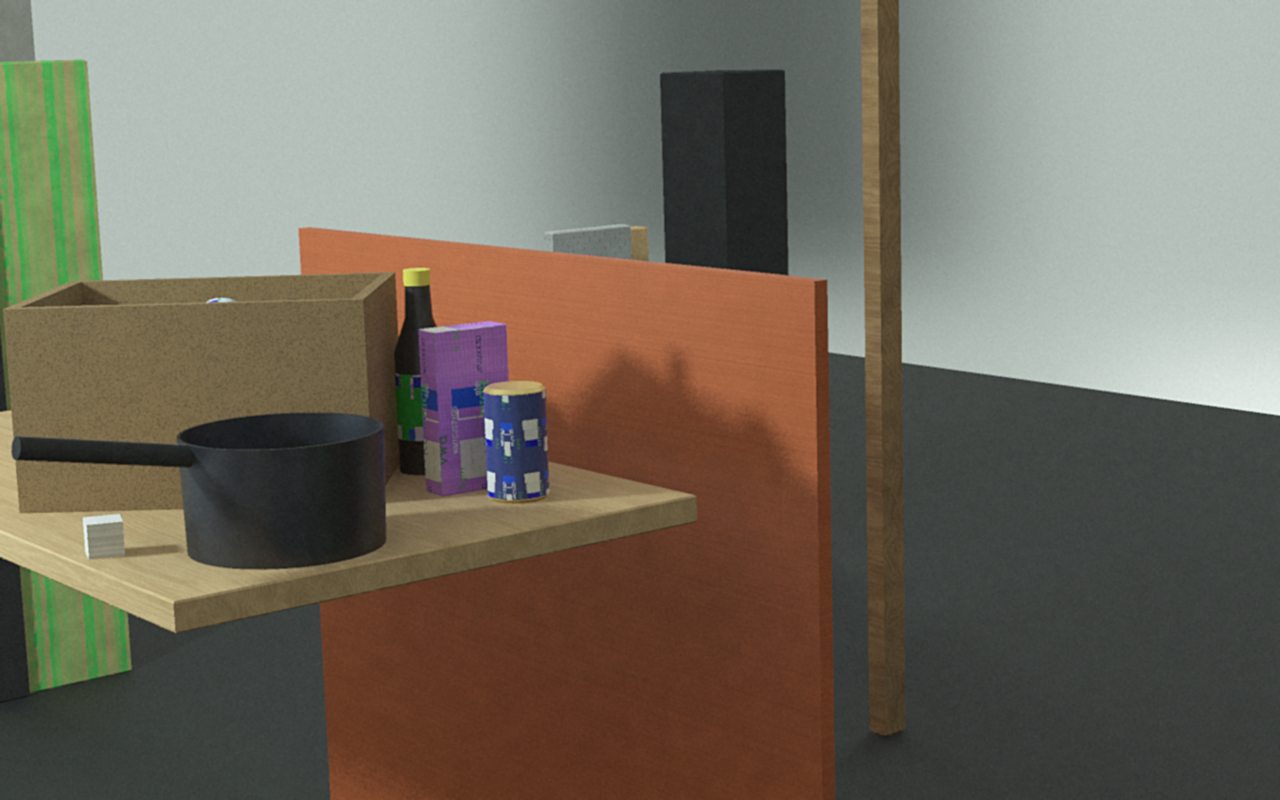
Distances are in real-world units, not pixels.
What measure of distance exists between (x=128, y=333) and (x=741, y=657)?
2.631ft

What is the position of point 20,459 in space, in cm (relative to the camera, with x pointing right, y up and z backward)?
(-55.7, -5.4, -191.7)

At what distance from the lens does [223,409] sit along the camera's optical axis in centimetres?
225.6

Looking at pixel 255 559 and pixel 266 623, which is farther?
pixel 266 623

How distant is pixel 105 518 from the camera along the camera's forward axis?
6.833 feet

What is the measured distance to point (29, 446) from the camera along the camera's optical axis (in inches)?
75.40

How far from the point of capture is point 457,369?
2.290 meters

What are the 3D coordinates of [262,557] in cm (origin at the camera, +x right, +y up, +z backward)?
(-35.4, -14.8, -200.1)

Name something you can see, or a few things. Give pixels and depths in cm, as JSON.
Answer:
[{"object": "box", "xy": [458, 401], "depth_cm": 229.6}, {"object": "block", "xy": [104, 536], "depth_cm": 206.5}]

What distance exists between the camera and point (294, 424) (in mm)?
2176

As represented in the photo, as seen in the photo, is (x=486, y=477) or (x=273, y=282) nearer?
(x=486, y=477)

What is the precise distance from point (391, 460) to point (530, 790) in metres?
0.683

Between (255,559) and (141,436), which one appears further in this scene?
(141,436)

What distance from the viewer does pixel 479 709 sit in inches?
117.11

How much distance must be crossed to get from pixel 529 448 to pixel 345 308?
242 millimetres

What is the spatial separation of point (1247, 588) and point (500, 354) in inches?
108.79

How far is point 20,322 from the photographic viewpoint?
2.244 meters

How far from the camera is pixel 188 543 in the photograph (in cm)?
205.7
